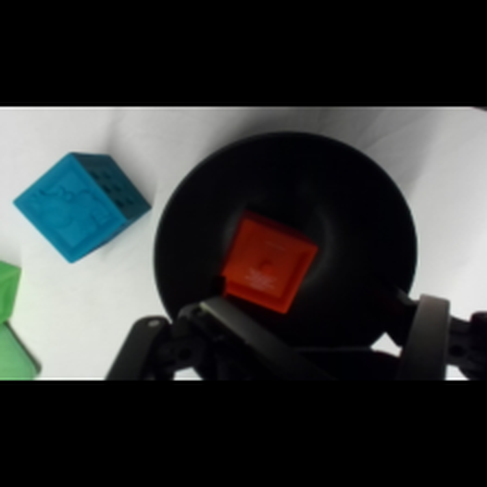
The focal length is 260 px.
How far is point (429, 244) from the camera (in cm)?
23.8
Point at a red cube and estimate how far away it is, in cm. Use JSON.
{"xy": [268, 264], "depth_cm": 19.4}
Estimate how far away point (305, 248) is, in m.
0.190
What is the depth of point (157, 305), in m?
0.253
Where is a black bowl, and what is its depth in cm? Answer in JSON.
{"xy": [342, 190], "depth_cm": 20.3}
